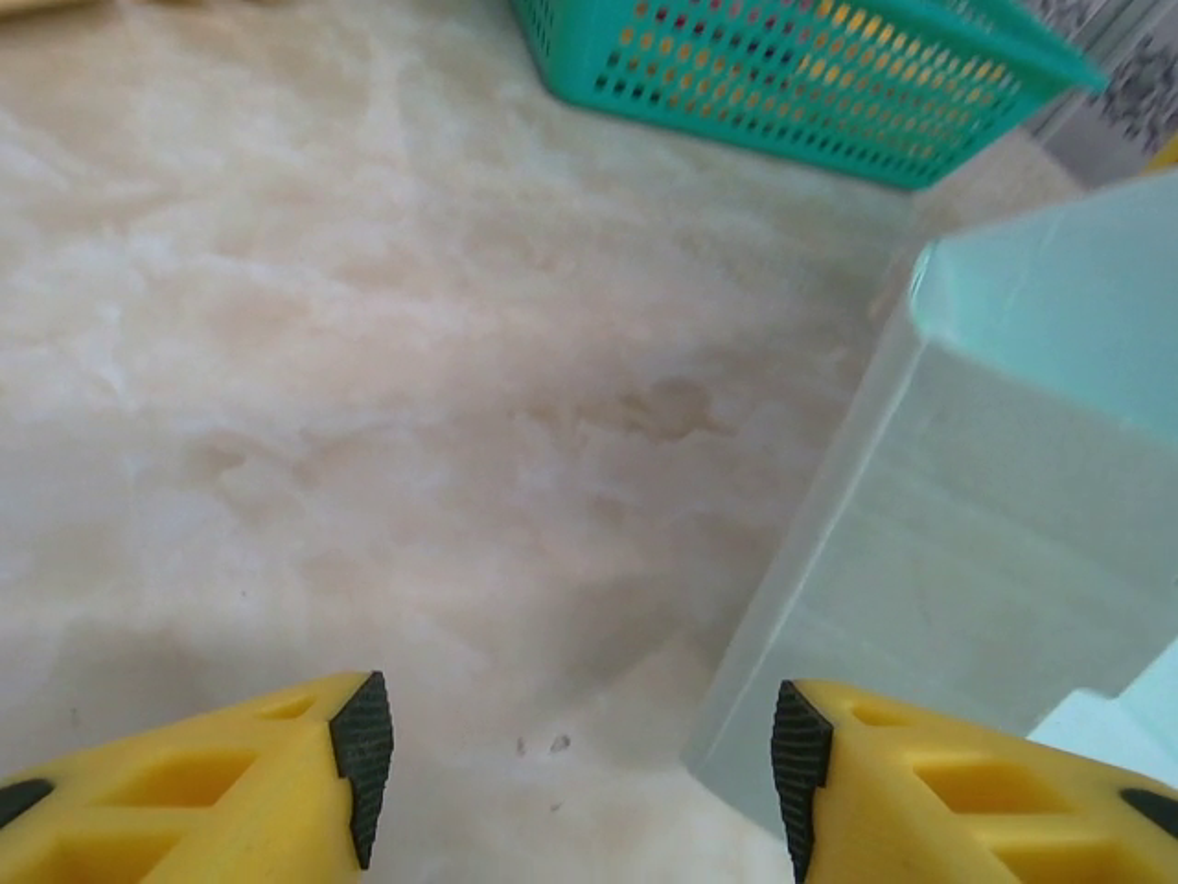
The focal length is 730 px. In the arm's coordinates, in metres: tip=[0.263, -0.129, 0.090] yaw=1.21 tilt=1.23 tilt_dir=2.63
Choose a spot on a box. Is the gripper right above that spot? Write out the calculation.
Box: pixel (956, 553)
Going straight down, the gripper lands at: (434, 852)
Gap right in the image ~ 0.047 m
Gap up in the image ~ 0.021 m
Image right, in the arm's axes = (cos(yaw), sin(yaw)) = (cos(1.21), sin(1.21)) = (0.353, 0.936)
Image up, in the arm's axes = (-sin(yaw), cos(yaw)) = (-0.936, 0.353)
Move = gap right * image right + gap up * image up = 0.047 * (0.353, 0.936) + 0.021 * (-0.936, 0.353) = (-0.003, 0.051) m
Target = tip + move = (0.263, -0.129) + (-0.003, 0.051) = (0.260, -0.078) m
Length of the move = sqrt((-0.003)**2 + 0.051**2) = 0.051 m
Lined up (within 0.02 m)? 0.051 >= 0.02, so no
